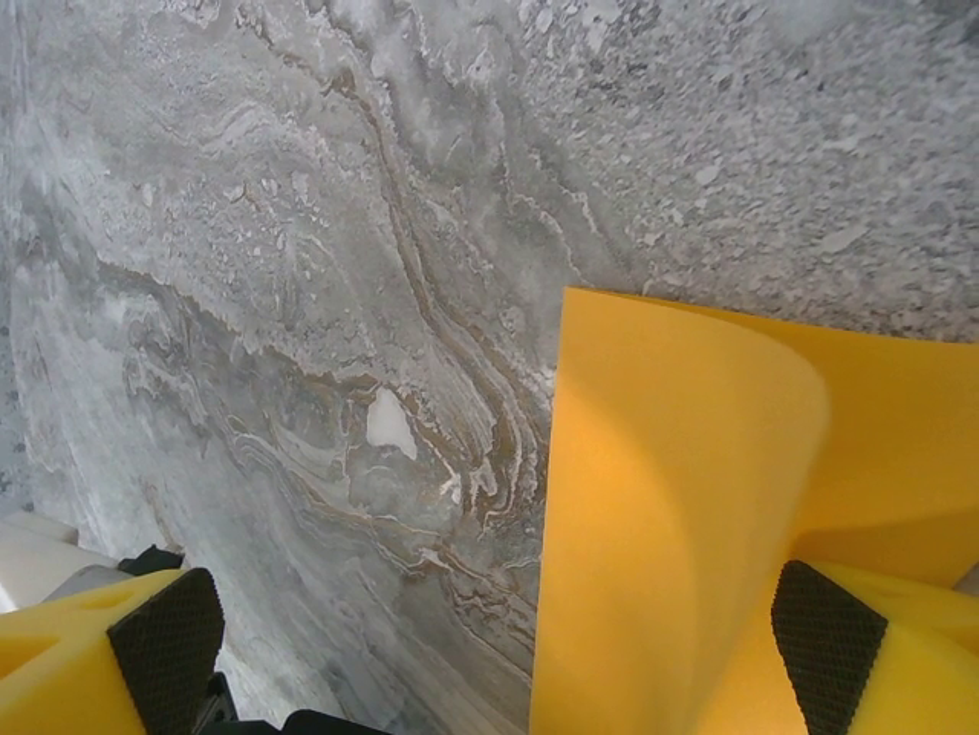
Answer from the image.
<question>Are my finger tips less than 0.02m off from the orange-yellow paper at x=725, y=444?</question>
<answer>No.</answer>
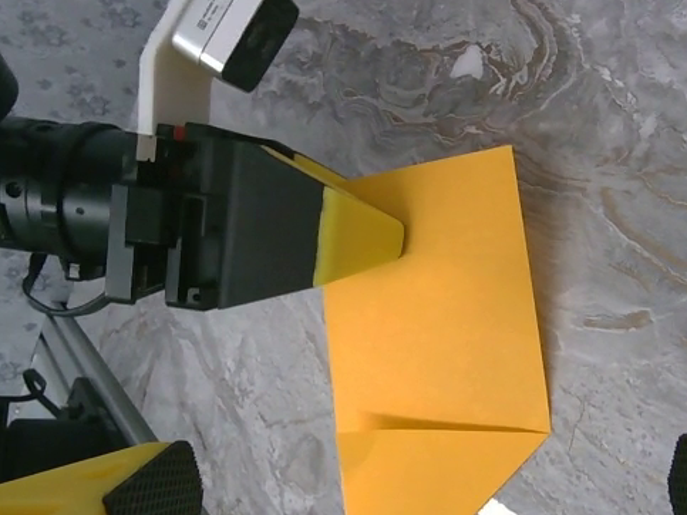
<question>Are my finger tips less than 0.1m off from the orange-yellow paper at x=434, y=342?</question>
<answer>No.</answer>
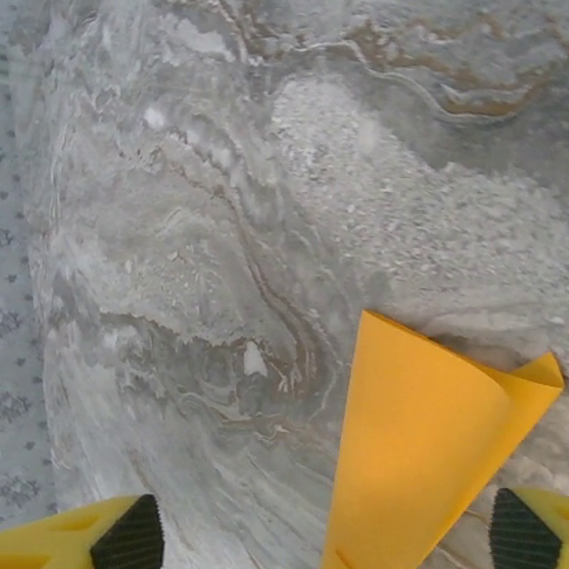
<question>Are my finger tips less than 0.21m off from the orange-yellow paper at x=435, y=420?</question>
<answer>Yes.</answer>
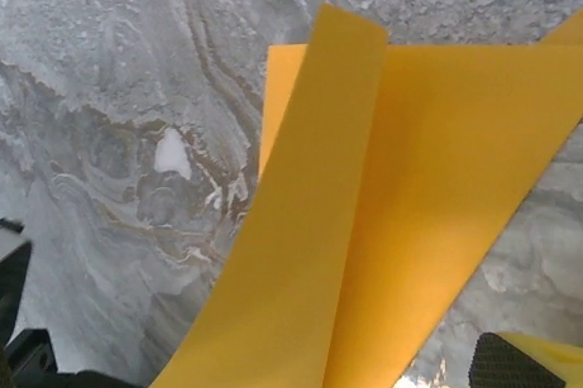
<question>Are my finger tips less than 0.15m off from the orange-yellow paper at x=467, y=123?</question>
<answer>Yes.</answer>
